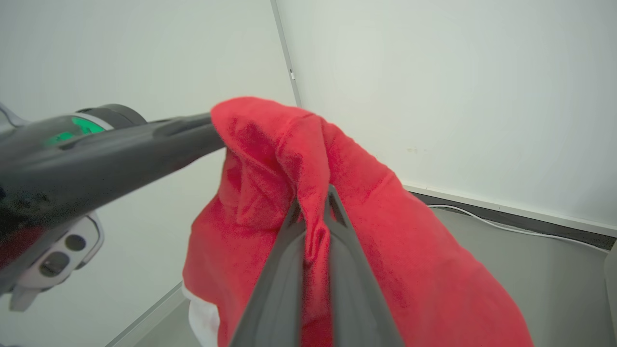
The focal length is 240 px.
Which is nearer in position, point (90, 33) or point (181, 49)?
point (90, 33)

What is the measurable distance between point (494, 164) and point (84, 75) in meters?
0.917

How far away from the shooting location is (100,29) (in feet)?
1.507

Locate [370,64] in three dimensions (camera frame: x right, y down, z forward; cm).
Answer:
(17.0, -29.1, 64.4)

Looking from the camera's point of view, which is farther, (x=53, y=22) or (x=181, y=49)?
(x=181, y=49)

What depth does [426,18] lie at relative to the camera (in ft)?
1.687

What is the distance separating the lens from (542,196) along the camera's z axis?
0.523m

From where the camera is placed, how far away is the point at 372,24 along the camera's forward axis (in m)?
0.591

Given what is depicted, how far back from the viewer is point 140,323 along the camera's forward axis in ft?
1.914

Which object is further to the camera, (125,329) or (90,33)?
(125,329)

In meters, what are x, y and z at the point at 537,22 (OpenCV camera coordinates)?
(0.433, -0.280, 0.424)

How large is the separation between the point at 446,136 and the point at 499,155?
12.4cm

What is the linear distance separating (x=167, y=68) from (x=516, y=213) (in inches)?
35.54

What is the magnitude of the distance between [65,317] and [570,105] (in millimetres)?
1112

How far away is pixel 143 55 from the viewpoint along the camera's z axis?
52.0 cm

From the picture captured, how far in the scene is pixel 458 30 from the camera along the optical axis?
1.632 feet

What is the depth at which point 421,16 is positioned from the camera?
1.701 feet

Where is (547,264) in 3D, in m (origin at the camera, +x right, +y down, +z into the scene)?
(0.495, 0.193, 0.471)

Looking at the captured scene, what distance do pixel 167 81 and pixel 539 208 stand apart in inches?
36.12

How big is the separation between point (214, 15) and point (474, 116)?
0.691 metres

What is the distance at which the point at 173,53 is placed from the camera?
0.558 metres
